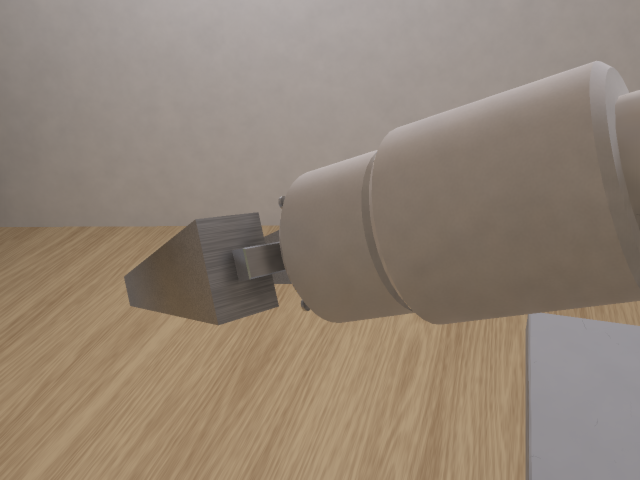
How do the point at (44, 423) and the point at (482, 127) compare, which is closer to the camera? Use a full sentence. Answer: Comparing the point at (44, 423) and the point at (482, 127), the smaller distance from the camera belongs to the point at (482, 127).
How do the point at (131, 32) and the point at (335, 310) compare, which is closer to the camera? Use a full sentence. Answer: Comparing the point at (131, 32) and the point at (335, 310), the smaller distance from the camera belongs to the point at (335, 310).
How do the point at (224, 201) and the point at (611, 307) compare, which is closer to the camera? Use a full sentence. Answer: Comparing the point at (224, 201) and the point at (611, 307), the smaller distance from the camera belongs to the point at (611, 307).
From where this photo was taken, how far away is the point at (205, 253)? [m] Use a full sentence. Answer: From the lens, the point at (205, 253) is about 0.21 m away.
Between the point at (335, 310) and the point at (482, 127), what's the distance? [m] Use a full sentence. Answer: As the crow flies, the point at (335, 310) to the point at (482, 127) is 0.08 m.
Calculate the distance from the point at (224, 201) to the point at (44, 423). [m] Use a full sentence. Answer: The straight-line distance between the point at (224, 201) and the point at (44, 423) is 1.15 m.
